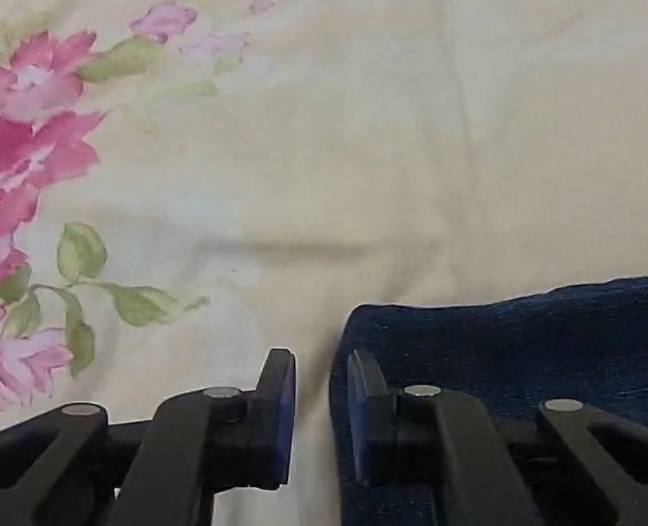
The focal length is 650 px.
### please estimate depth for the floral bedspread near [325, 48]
26.6 cm

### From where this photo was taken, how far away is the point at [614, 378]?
16.5 cm

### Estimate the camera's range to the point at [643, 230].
20.0 cm

